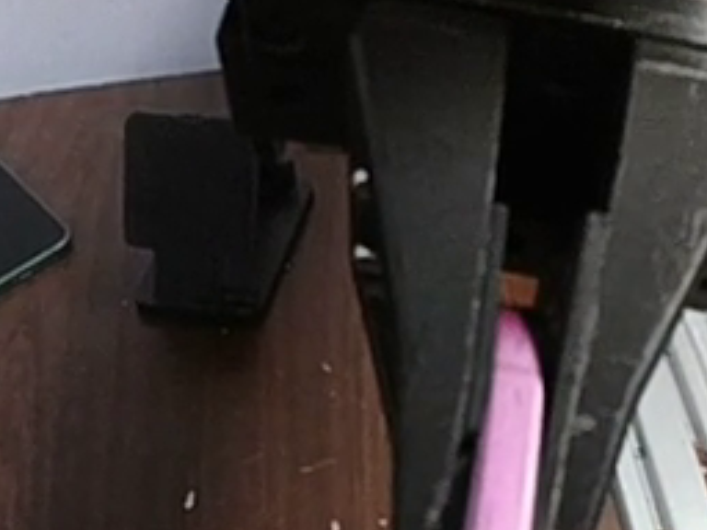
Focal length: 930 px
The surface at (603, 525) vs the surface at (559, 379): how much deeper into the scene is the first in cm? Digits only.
26.2
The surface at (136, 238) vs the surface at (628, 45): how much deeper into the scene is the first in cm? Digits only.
33.4
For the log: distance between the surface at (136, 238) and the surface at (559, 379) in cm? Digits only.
36.8
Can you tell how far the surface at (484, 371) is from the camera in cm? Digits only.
10.8
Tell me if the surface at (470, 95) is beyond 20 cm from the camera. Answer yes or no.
no
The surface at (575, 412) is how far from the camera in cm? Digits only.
10.5
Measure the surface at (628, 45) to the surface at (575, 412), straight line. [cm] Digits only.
4.8
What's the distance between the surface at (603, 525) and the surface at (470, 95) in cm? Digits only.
30.1
